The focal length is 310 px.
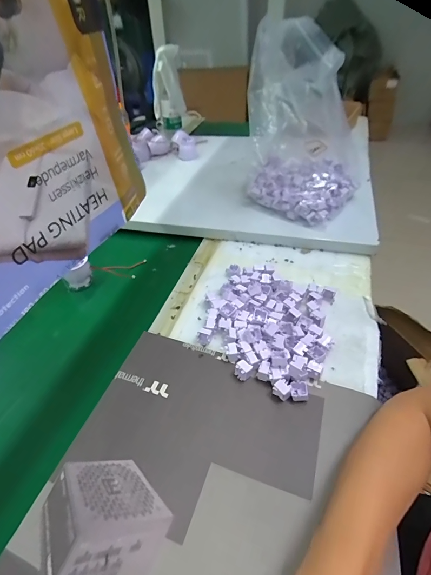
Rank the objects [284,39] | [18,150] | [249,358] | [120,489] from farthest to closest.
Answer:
[284,39] > [249,358] > [120,489] > [18,150]

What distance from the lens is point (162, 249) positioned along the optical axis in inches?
27.71

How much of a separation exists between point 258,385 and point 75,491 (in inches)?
9.64

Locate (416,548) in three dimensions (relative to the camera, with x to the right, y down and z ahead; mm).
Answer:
(268, 348, 421)

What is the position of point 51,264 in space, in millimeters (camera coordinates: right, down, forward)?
(-132, -18, 252)

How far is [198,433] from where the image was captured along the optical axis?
0.381 meters

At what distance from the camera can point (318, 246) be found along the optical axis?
634mm

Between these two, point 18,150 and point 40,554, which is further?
point 40,554

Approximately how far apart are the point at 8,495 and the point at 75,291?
484 millimetres

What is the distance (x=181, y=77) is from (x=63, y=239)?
2.676 metres

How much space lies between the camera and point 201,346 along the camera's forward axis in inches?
18.71

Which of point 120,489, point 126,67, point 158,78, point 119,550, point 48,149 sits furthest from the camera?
point 126,67

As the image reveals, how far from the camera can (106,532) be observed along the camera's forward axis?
0.312 metres

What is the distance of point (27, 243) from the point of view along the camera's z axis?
0.229m

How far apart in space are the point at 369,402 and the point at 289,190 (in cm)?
45.4

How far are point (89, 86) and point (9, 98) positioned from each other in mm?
79

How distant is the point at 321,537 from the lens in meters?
0.244

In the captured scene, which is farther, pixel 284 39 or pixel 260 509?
pixel 284 39

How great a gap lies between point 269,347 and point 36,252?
1.040 feet

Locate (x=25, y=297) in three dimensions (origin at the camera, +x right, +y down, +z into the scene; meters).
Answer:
(-0.142, 0.007, 0.233)

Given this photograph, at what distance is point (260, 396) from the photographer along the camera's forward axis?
1.361 feet

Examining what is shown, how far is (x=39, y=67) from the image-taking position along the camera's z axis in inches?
8.36

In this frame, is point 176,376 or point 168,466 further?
point 176,376
